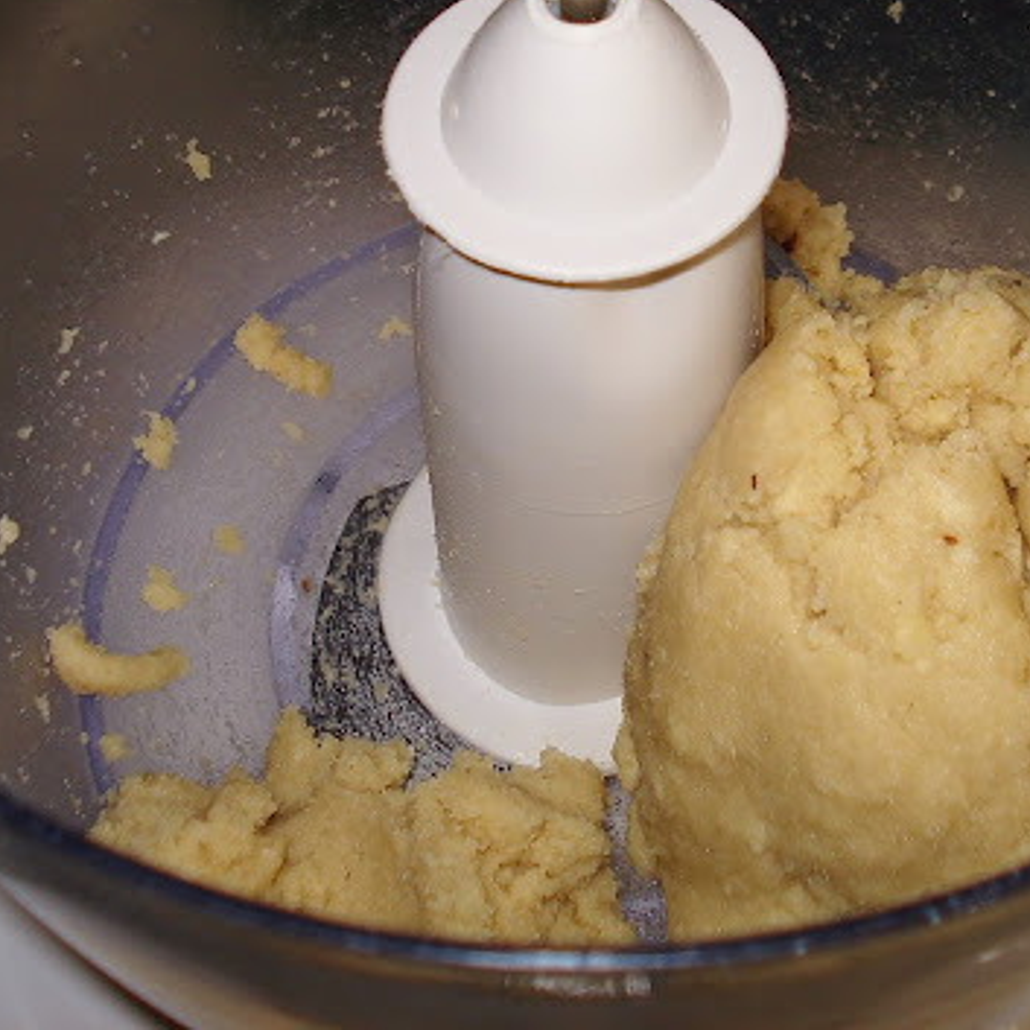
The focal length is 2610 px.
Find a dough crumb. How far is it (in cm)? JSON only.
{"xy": [389, 838], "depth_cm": 39.4}
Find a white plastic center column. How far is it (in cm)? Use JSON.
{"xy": [567, 328], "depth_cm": 35.4}
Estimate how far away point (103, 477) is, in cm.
44.3
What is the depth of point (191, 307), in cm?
46.1
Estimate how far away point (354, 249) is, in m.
0.48
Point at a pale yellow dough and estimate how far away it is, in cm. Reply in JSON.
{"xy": [932, 599], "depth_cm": 35.0}
